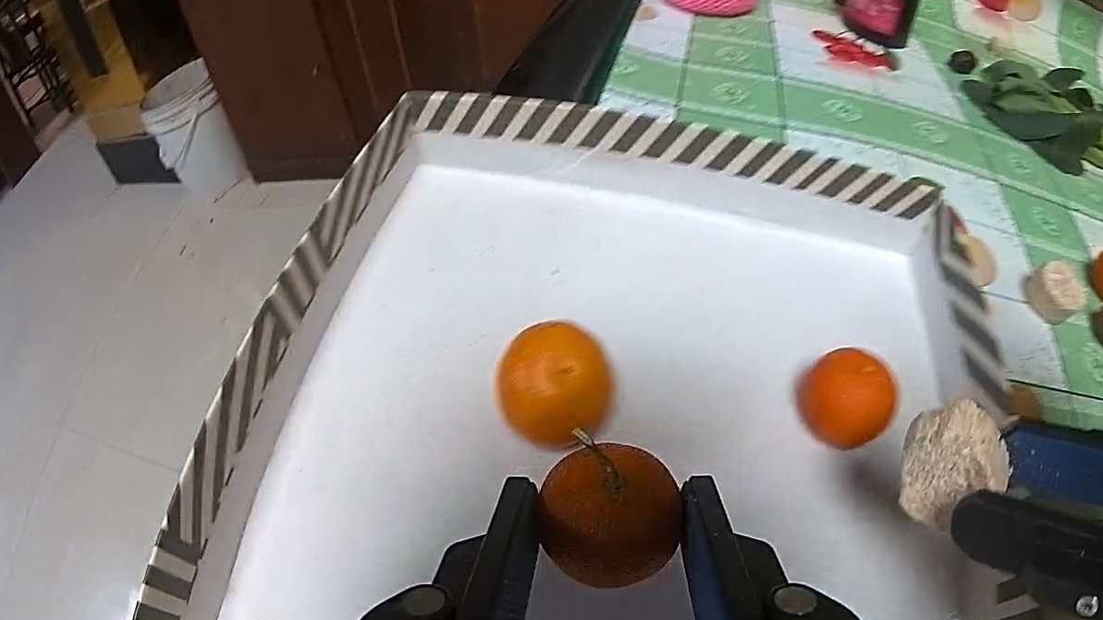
Query: Would a sleeve tailored to the small brown fruit @ column 606, row 505 be too loose on the white bucket @ column 182, row 110?
Result: no
Query: If the wrist camera rolled 180 degrees about its lens axis, on which side of the small brown fruit @ column 606, row 505 would the orange @ column 846, row 393 appear, left or right?
Result: left
Query: From the camera's angle, does the small brown fruit @ column 606, row 505 head right if it's pushed at the orange @ column 846, row 393?
Result: yes
Query: Suppose a drawer is sized exactly for the white bucket @ column 182, row 110. Could the orange @ column 846, row 393 go in it?
Result: yes
Query: If someone denied that the orange @ column 846, row 393 is nearer the camera than the small brown fruit @ column 606, row 505, would they be wrong or right?
Result: right
